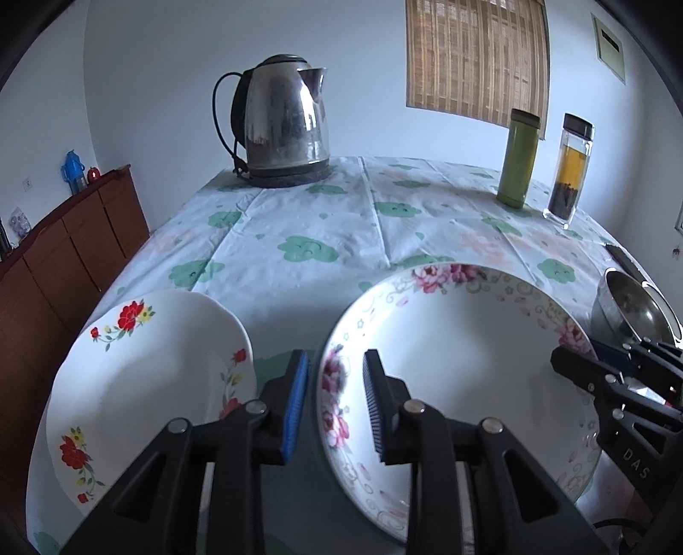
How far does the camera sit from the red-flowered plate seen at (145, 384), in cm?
About 14.2cm.
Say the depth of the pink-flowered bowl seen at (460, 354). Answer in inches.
About 6.0in.
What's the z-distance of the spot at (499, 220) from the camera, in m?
About 0.326m.
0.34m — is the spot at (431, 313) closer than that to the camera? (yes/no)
Yes.
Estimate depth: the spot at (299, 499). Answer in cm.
About 10.0cm.
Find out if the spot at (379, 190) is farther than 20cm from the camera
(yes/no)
Yes.
